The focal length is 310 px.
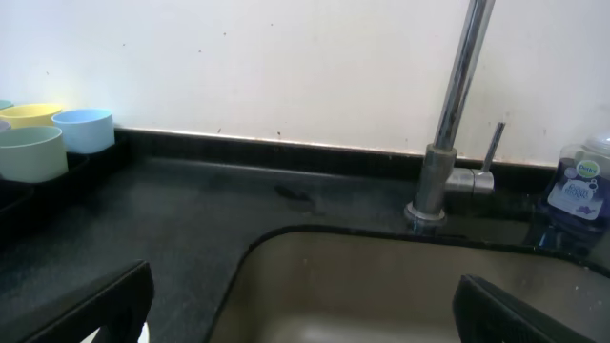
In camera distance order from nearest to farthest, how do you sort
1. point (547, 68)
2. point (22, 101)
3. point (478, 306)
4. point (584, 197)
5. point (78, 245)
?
1. point (478, 306)
2. point (78, 245)
3. point (584, 197)
4. point (547, 68)
5. point (22, 101)

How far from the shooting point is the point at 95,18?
1.522ft

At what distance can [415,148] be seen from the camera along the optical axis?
49.7cm

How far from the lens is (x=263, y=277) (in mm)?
360

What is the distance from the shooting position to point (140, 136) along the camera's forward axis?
522 millimetres

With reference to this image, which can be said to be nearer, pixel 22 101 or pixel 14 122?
pixel 14 122

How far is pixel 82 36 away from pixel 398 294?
23.32 inches

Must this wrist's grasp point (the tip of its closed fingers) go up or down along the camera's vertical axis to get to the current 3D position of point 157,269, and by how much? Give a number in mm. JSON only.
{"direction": "down", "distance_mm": 64}

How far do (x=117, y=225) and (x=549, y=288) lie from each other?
53.0cm

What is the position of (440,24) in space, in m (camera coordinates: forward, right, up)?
(0.420, 0.185, 0.204)

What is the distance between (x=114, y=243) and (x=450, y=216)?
0.42 meters

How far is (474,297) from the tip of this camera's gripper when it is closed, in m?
0.05

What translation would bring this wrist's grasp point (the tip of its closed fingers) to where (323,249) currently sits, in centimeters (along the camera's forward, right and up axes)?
(29.2, 2.4, -5.8)

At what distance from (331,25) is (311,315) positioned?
385 millimetres

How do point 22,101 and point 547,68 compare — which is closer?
point 547,68

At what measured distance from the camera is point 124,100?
1.692 feet

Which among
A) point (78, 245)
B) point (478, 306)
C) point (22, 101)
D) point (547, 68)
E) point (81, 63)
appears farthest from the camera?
point (22, 101)

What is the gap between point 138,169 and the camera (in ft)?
1.67

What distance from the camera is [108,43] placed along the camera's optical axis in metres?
0.48

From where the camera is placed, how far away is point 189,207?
1.395ft

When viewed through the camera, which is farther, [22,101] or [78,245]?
[22,101]

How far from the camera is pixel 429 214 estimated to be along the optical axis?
1.339ft

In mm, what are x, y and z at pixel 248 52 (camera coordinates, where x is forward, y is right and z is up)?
(462, -82, 181)

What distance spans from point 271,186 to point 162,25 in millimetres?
288

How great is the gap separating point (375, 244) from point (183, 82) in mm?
377

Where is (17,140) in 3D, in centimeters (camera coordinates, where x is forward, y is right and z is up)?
(40.0, -37.0, 4.4)

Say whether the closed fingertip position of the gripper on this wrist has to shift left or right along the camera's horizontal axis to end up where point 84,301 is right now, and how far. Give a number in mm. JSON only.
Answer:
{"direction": "left", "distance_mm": 51}
